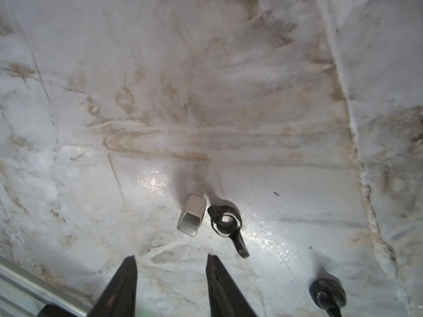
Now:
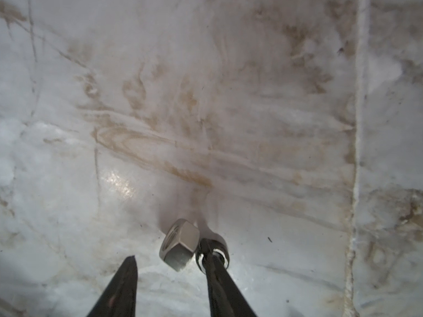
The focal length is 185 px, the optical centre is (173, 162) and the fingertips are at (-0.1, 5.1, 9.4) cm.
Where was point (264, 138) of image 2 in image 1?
[245, 103]
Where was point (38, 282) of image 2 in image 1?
[95, 270]
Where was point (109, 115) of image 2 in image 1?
[111, 124]
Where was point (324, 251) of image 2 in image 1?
[335, 193]
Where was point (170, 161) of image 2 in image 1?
[168, 147]
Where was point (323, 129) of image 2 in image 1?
[301, 76]
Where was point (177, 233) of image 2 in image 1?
[186, 205]
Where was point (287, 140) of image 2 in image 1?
[267, 98]
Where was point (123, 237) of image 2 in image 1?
[148, 221]
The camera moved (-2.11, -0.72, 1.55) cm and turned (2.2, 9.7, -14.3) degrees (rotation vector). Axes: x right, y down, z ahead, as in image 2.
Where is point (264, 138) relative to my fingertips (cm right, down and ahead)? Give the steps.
Same point in image 1: (245, 103)
Lens distortion: small
Without the rotation = (245, 103) rotated by (-2.2, -9.7, 14.3) degrees = (221, 128)
Disparity in x = 221 - 264 = -43 px
Pixels from centre = 221 - 173 = 48 px
Depth = (focal length · move right - pixels from centre · move ahead) / disparity = (185 · (-2.11) - 48 · 1.55) / (-43) = (-390.35 - 74.4) / (-43) = -464.75 / (-43) = 10.8 cm
Right of the camera = (x - centre x) · depth / focal length = (264 - 173) · 10.8 / 185 = 5.3 cm
Down from the camera = (y - centre y) · depth / focal length = (138 - 162) · 10.8 / 185 = -1.4 cm
From the fingertips = (right, down, depth) - fingertips = (5.3, -1.4, 10.8) - (-0.1, 5.1, 9.4) = (5.4, -6.5, 1.4) cm
Between the fingers? no
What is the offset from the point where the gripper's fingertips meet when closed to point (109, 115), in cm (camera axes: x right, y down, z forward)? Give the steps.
Same point in image 1: (111, 124)
Lens distortion: small
Without the rotation = (111, 124) rotated by (-2.2, -9.7, 14.3) degrees = (86, 110)
Disparity in x = 86 - 109 = -23 px
Pixels from centre = 86 - 173 = -87 px
Depth = (focal length · move right - pixels from centre · move ahead) / disparity = (185 · (-2.11) - (-87) · 1.55) / (-23) = (-390.35 - (-134.85)) / (-23) = -255.5 / (-23) = 11.1 cm
Right of the camera = (x - centre x) · depth / focal length = (109 - 173) · 11.1 / 185 = -3.8 cm
Down from the camera = (y - centre y) · depth / focal length = (115 - 162) · 11.1 / 185 = -2.8 cm
From the fingertips = (right, down, depth) - fingertips = (-3.8, -2.8, 11.1) - (-0.1, 5.1, 9.4) = (-3.7, -7.9, 1.7) cm
Between the fingers? no
